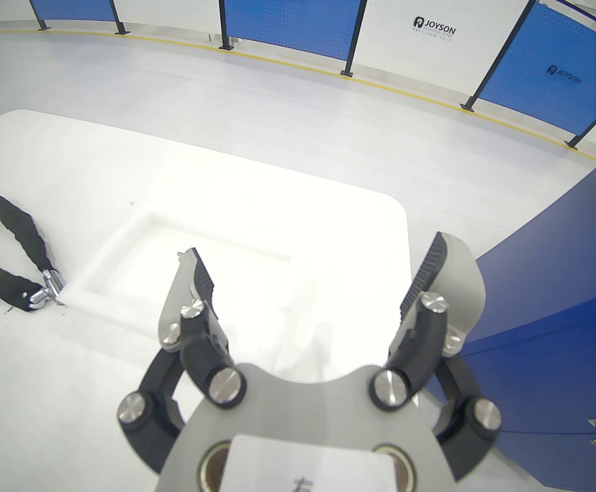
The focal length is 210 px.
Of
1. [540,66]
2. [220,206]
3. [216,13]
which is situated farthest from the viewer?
[216,13]

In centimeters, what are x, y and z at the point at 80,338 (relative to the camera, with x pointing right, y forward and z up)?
(-28.4, 25.0, -13.1)

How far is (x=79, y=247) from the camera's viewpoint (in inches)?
12.22

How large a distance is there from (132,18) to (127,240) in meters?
3.478

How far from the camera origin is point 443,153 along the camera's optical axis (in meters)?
1.693

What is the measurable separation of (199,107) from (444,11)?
215.0 centimetres

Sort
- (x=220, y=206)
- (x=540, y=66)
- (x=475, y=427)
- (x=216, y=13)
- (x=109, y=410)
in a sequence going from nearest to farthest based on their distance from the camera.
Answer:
(x=475, y=427) < (x=109, y=410) < (x=220, y=206) < (x=540, y=66) < (x=216, y=13)

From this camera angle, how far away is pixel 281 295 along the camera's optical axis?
31.2 cm

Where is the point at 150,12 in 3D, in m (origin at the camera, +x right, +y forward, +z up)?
(-1.757, 2.191, 2.309)

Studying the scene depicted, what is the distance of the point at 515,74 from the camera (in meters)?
1.820

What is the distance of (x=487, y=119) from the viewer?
213.2cm

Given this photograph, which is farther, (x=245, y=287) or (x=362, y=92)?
(x=362, y=92)

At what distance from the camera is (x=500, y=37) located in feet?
5.628

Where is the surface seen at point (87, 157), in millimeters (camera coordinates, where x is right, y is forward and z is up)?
(-448, 408, 142)

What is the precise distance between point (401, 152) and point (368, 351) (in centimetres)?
165.7

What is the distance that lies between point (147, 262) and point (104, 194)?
6.81 inches

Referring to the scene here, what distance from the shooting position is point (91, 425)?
0.691ft

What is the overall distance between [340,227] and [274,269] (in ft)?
0.503

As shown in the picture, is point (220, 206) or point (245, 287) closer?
point (245, 287)

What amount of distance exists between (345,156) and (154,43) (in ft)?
7.833

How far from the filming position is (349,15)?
1864 millimetres

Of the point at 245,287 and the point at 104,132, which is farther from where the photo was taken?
the point at 104,132

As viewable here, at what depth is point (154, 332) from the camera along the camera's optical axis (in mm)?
268
